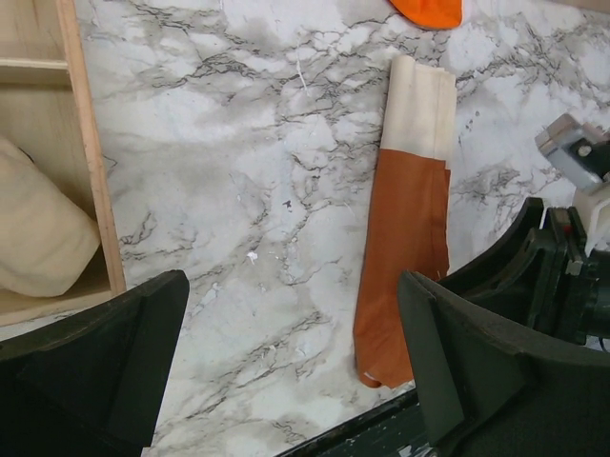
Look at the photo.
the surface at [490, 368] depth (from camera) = 76 millimetres
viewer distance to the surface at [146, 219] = 234 millimetres
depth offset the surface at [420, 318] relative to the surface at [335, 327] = -202 millimetres
